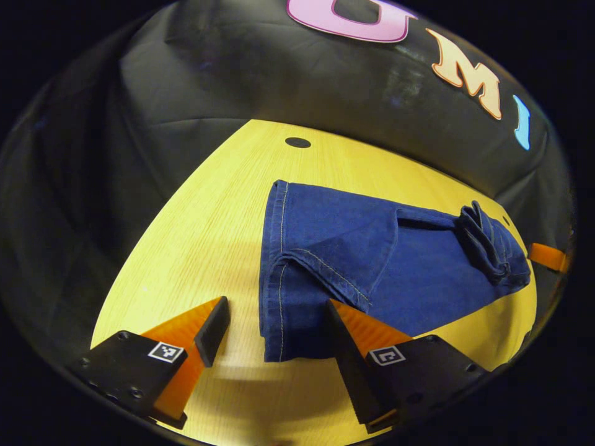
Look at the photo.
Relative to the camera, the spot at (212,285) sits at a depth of 142 mm.
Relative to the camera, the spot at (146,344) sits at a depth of 53 mm.
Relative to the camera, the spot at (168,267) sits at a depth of 140 mm.
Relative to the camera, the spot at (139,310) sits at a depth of 107 mm.
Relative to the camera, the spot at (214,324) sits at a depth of 100 mm.
